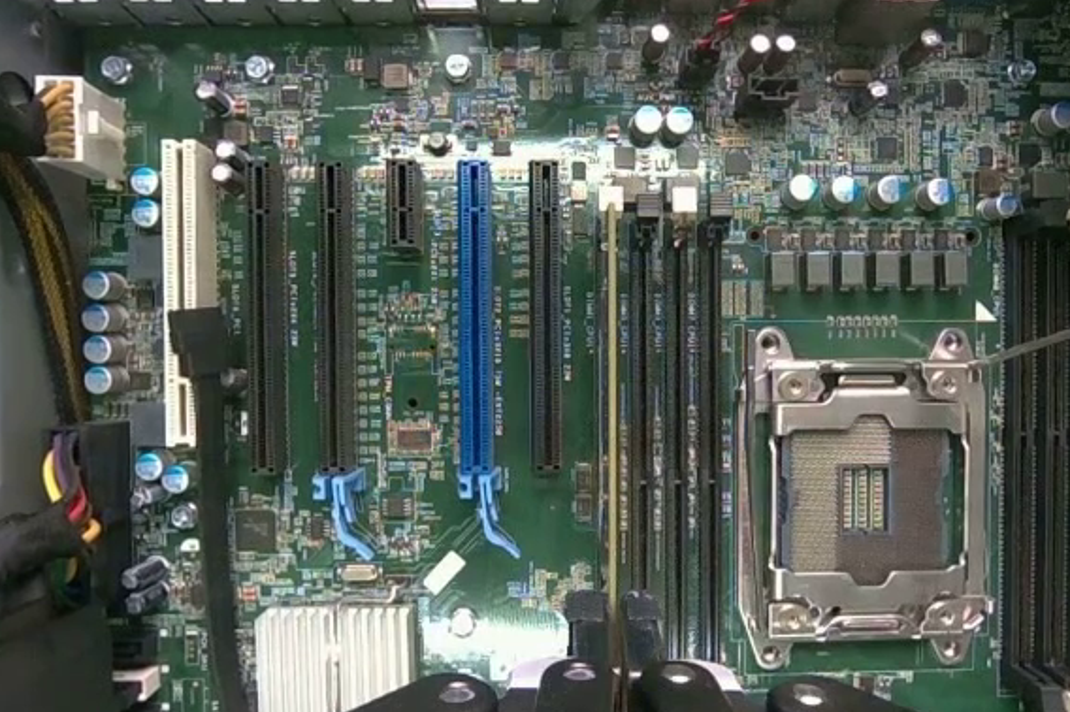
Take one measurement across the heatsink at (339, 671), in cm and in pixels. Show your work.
Physical size ≈ 4.6 cm
Endpoints: (256, 677), (416, 666)
Size in the image = sqrt((416 - 256)^2 + (677 - 666)^2) = 160 px
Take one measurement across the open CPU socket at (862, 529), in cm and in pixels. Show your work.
Physical size ≈ 8.5 cm
Endpoints: (859, 360), (865, 639)
Size in the image = sqrt((865 - 859)^2 + (639 - 360)^2) = 279 px
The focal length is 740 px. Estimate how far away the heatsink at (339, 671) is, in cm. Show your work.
Depth = focal length * physical size / size in the image = 740 * 4.6 / 160 = 21.3 cm
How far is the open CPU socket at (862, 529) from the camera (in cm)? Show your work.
Depth = focal length * physical size / size in the image = 740 * 8.5 / 279 = 22.5 cm
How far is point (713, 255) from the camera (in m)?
0.223
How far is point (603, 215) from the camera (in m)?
0.223
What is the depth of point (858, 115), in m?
0.226
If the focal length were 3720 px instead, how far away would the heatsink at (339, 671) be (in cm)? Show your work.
Depth = focal length * physical size / size in the image = 3720 * 4.6 / 160 = 107.0 cm
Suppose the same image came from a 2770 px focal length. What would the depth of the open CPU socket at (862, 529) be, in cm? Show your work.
Depth = focal length * physical size / size in the image = 2770 * 8.5 / 279 = 84.4 cm
